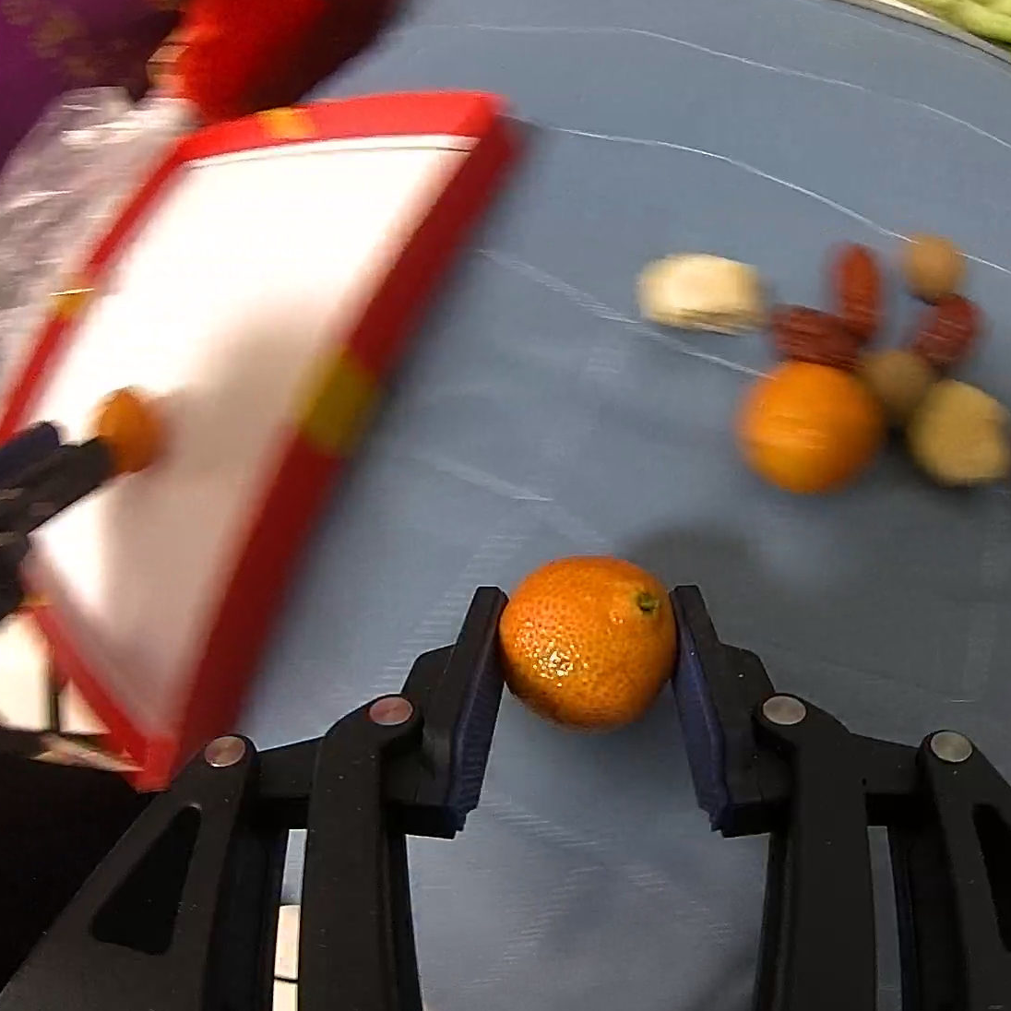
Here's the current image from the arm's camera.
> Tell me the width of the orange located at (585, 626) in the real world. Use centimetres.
3.2 cm, roughly.
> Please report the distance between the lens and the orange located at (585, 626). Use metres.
The orange located at (585, 626) sits about 0.095 m away.
